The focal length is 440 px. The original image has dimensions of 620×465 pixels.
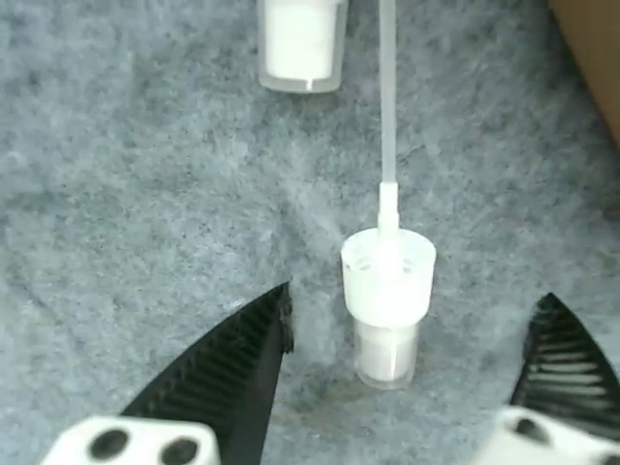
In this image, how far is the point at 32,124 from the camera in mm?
111

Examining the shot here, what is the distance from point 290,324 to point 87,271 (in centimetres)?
6.1

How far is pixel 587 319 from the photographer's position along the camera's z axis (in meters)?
0.135

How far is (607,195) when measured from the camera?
11.9cm

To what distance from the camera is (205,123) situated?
111 millimetres

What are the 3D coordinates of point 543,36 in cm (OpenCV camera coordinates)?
(5.5, -4.6, 10.3)

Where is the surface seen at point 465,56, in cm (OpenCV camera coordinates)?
(3.7, -4.2, 10.5)

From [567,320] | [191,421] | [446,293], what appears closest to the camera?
[191,421]

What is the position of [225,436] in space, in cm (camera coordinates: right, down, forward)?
(-1.6, 3.7, 8.1)

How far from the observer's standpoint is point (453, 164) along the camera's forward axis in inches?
4.56

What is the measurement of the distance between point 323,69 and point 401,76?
2.4cm

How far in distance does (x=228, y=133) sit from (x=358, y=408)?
100mm

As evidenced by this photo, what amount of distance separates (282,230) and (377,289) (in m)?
0.032

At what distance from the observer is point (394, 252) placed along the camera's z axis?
10.8cm

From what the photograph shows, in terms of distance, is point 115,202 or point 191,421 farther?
point 115,202

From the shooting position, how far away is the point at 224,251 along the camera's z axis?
126 millimetres

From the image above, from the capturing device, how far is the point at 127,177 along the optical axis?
0.383 ft

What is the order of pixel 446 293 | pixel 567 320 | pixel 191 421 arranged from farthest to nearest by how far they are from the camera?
pixel 446 293 > pixel 567 320 > pixel 191 421

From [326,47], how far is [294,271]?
0.063 metres

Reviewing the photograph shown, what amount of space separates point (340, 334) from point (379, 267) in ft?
0.127

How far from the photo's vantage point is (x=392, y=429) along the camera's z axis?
15.3 centimetres

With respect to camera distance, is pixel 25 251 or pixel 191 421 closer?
pixel 191 421

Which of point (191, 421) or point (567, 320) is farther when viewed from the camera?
point (567, 320)
